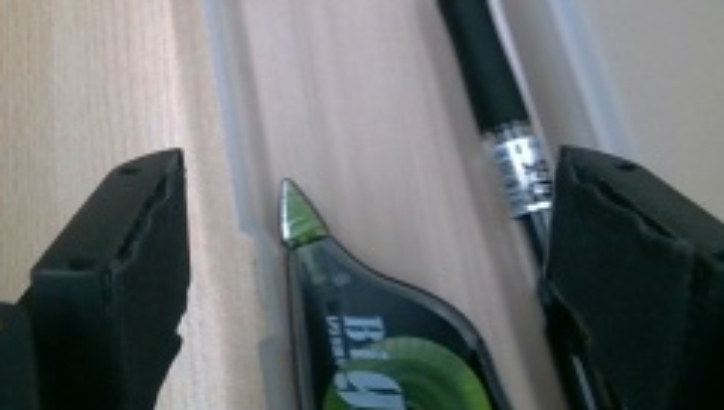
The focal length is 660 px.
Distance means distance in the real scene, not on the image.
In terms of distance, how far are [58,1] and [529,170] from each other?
4.82 inches

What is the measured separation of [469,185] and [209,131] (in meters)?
0.061

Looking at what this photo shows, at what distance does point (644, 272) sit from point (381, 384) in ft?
0.184

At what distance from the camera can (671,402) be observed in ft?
0.245

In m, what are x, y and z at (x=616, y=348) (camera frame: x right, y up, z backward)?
(0.031, -0.017, -0.084)

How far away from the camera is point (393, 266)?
0.144 metres

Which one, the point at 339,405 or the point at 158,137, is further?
the point at 158,137

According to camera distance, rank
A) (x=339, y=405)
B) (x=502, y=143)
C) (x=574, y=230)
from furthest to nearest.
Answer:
1. (x=502, y=143)
2. (x=339, y=405)
3. (x=574, y=230)

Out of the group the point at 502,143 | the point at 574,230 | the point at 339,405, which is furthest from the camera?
the point at 502,143

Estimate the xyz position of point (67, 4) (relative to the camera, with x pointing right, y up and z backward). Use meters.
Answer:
(-0.075, 0.051, -0.159)

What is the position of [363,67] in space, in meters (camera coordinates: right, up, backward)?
(0.000, 0.033, -0.154)

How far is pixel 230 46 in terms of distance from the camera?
15.5 centimetres

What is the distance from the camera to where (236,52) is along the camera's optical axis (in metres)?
0.155

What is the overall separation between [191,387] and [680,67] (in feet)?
0.426

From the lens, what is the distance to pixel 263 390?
13.9 cm

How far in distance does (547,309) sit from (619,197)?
2.44 inches

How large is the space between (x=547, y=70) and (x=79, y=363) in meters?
0.122

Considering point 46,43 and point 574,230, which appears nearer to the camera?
point 574,230

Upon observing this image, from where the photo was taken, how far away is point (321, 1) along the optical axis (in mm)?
158

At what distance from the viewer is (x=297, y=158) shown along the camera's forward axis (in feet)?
0.491

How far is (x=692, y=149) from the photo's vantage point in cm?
14.9

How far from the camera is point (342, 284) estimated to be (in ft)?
0.414

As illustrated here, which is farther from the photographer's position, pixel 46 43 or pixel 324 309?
pixel 46 43
